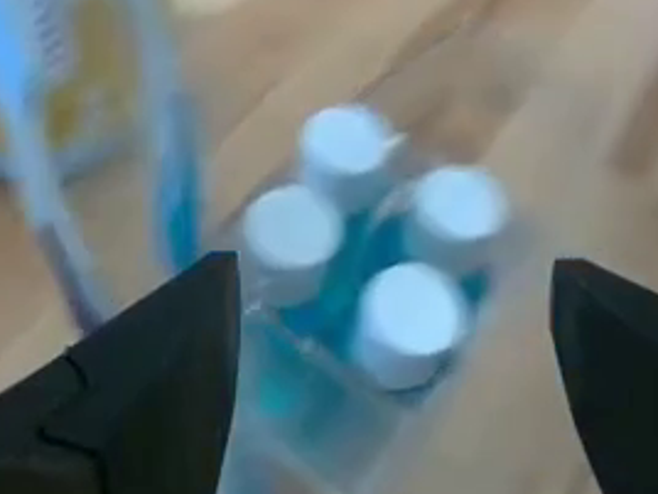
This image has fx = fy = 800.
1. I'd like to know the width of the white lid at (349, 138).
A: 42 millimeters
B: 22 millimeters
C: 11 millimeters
B
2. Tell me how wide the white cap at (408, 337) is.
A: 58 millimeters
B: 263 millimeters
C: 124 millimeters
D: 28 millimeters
D
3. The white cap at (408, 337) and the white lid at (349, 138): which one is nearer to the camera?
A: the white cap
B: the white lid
A
